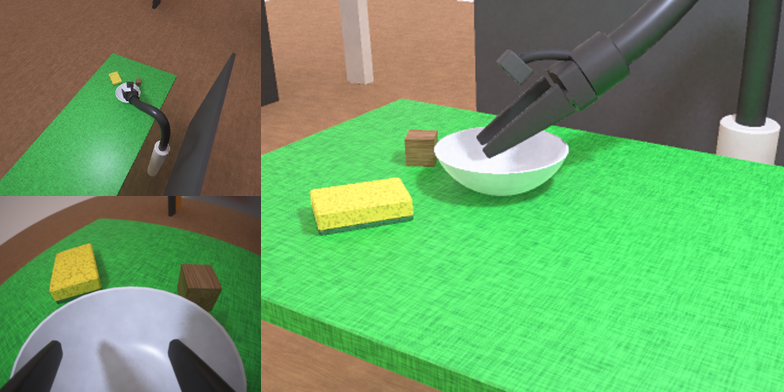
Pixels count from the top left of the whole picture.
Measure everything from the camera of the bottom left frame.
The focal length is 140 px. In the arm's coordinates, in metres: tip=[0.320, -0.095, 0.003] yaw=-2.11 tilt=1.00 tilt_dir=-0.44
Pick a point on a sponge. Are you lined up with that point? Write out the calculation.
Sponge: at (74, 274)
Where the gripper would land if it went straight down: (122, 367)
Offset right in the picture ≈ -0.059 m
Offset up in the picture ≈ 0.118 m
Picture right, in the arm's axes = (cos(yaw), sin(yaw)) = (cos(-2.11), sin(-2.11)) = (-0.513, -0.858)
Picture up, in the arm's axes = (-sin(yaw), cos(yaw)) = (0.858, -0.513)
Move = offset right × picture right + offset up × picture up = -0.059 × (-0.513, -0.858) + 0.118 × (0.858, -0.513) = (0.132, -0.010) m
New position = tip + move = (0.320, -0.095) + (0.132, -0.010) = (0.452, -0.105) m
Length of the move = √(0.132² + (-0.010)²) = 0.132 m
Lined up (within 0.02 m)? 0.132 ≥ 0.02, so no
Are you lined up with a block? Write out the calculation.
Block: at (199, 285)
Where the gripper would land if it went straight down: (122, 367)
Offset right in the picture ≈ 0.084 m
Offset up in the picture ≈ 0.060 m
Picture right, in the arm's axes = (cos(yaw), sin(yaw)) = (cos(-2.11), sin(-2.11)) = (-0.513, -0.858)
Picture up, in the arm's axes = (-sin(yaw), cos(yaw)) = (0.858, -0.513)
Move = offset right × picture right + offset up × picture up = 0.084 × (-0.513, -0.858) + 0.060 × (0.858, -0.513) = (0.008, -0.103) m
New position = tip + move = (0.320, -0.095) + (0.008, -0.103) = (0.328, -0.198) m
Length of the move = √(0.008² + (-0.103)²) = 0.103 m
Lined up (within 0.02 m)? 0.103 ≥ 0.02, so no
